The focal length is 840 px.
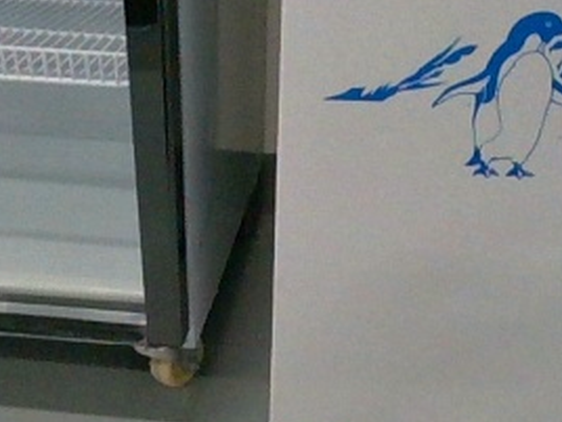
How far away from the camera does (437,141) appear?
65.9cm

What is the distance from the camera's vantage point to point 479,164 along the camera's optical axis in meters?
0.662

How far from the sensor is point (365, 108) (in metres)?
0.658

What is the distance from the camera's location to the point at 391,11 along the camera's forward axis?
0.629 meters

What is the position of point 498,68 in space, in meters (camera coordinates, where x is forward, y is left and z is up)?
(0.635, -0.160, 0.103)

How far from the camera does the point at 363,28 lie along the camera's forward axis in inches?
25.03

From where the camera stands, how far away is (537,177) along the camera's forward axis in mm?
660

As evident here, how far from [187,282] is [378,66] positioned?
298mm

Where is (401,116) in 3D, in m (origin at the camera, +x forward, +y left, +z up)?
(0.657, -0.093, 0.071)

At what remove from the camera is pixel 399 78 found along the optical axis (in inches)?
25.44

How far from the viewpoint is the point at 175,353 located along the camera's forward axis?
0.932 metres

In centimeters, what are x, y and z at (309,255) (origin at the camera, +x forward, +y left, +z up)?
(69.6, -2.4, -3.8)

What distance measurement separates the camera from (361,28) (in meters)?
0.636
